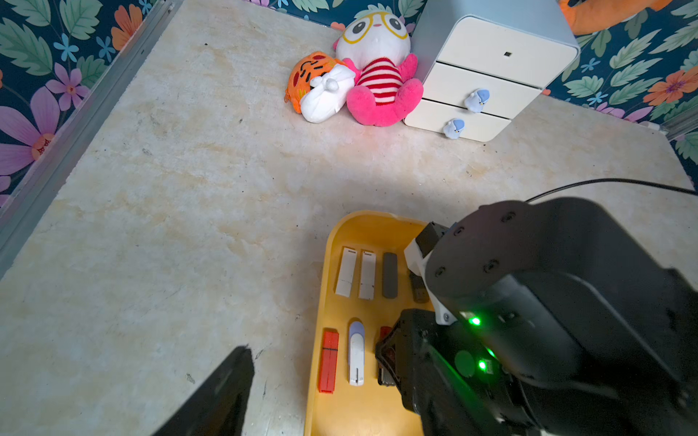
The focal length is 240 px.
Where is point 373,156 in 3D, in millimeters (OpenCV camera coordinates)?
(54, -94, 392)

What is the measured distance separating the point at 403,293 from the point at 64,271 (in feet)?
1.252

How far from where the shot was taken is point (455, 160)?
422 mm

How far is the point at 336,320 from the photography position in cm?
28.6

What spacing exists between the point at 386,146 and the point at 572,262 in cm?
34.8

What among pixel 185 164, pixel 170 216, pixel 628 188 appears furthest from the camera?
pixel 628 188

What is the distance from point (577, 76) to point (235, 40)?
726mm

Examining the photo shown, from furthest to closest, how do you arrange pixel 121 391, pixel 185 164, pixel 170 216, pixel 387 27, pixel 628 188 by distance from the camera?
1. pixel 628 188
2. pixel 387 27
3. pixel 185 164
4. pixel 170 216
5. pixel 121 391

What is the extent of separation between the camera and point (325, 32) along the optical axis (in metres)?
0.494

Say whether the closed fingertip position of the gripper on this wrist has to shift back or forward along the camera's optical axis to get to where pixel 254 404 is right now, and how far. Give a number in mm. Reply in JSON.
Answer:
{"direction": "forward", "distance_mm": 149}

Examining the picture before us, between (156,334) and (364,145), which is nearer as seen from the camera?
(156,334)

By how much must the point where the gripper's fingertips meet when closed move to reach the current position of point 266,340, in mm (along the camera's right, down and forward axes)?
(-80, 75, 172)

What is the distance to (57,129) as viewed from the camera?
35.6cm

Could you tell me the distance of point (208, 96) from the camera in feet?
1.246

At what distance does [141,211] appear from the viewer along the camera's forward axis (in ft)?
0.975

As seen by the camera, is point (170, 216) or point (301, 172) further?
point (301, 172)

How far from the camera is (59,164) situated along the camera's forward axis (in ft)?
1.044

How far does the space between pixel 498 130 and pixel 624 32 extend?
0.336m

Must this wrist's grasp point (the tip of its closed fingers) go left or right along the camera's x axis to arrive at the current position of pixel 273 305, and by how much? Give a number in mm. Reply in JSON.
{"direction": "left", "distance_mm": 76}

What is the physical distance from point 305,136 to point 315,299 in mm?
231

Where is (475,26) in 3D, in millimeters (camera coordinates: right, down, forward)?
(166, -219, 297)

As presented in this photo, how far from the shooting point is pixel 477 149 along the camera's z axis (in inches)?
17.49

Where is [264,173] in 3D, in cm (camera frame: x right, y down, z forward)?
(-10.6, -6.0, 34.5)

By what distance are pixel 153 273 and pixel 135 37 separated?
414 millimetres

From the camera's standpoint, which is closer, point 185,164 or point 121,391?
point 121,391

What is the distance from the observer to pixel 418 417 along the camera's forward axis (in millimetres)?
265

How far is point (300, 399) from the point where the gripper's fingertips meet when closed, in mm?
205
